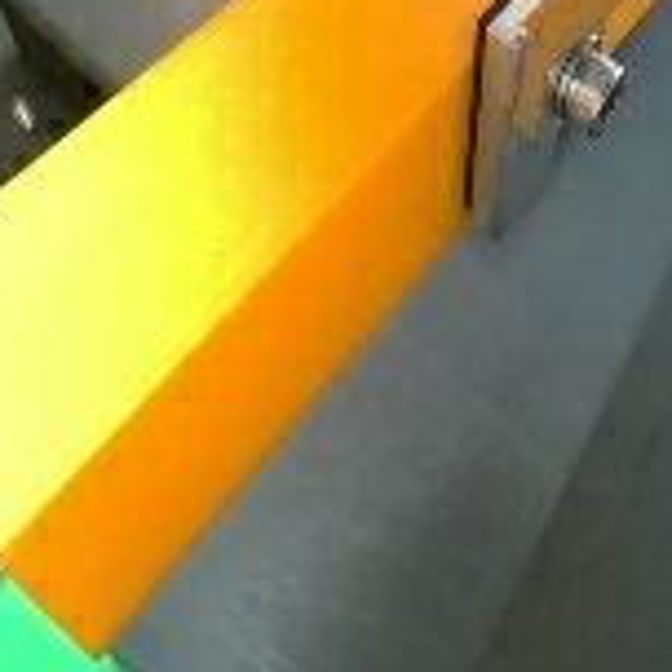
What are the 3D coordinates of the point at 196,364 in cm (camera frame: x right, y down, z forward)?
(-1.9, 0.3, 9.9)

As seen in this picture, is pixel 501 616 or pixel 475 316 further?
pixel 475 316

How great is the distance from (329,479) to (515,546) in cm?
9.2

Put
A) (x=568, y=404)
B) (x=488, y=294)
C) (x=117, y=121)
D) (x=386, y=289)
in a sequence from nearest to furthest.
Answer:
(x=117, y=121) → (x=386, y=289) → (x=568, y=404) → (x=488, y=294)

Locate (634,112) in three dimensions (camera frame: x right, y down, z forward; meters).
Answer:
(0.190, -0.106, 0.418)

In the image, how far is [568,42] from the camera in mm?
111

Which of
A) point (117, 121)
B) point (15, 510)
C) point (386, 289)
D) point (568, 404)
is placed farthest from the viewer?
point (568, 404)

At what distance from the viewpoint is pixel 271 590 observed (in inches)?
12.89

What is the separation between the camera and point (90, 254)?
10.3cm

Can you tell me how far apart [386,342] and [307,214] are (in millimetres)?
267

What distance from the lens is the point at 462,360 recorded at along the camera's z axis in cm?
36.3

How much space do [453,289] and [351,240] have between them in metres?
0.272

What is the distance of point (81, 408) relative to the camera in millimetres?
94

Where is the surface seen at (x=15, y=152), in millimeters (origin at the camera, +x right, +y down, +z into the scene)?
(-192, -83, 422)

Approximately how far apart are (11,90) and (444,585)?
0.346 meters

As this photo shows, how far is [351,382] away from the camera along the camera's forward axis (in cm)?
36.2

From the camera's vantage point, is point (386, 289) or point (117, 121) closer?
point (117, 121)

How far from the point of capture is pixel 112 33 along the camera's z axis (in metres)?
0.462

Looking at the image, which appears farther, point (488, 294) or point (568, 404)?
point (488, 294)

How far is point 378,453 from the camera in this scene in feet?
1.141

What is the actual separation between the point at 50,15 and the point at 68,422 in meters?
0.446

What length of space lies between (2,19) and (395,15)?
1.440 ft

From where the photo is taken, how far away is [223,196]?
10.6 cm
